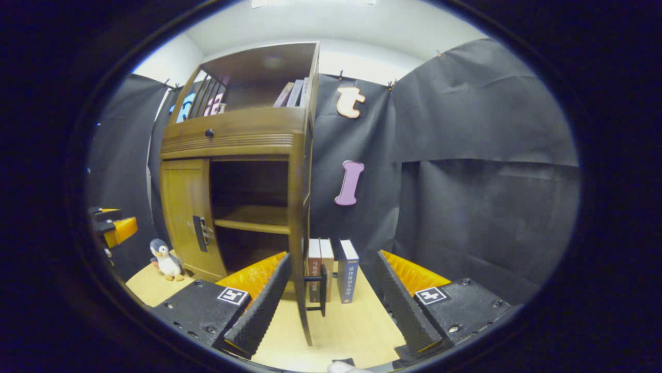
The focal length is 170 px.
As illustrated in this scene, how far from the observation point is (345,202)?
3.487 feet

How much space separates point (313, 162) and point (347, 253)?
67.1 cm

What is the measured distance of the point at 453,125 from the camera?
515mm

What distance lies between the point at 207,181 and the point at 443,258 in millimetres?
965

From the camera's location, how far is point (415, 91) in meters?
0.75

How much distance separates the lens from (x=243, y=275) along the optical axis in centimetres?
9.4

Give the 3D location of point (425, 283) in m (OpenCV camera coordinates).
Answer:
(0.062, 0.071, 0.080)

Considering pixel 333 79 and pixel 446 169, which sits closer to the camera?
pixel 446 169

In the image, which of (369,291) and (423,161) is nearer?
(369,291)

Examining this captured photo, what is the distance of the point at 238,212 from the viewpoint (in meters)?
0.55

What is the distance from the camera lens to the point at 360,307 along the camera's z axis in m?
0.49

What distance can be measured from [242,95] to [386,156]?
1.04m

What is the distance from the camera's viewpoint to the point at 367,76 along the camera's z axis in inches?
40.04

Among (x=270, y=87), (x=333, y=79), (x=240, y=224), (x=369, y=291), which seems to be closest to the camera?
(x=240, y=224)

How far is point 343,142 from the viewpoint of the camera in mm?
1020

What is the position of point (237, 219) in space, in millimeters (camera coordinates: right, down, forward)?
(-313, 110, 469)

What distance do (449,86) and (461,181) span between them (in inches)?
20.32
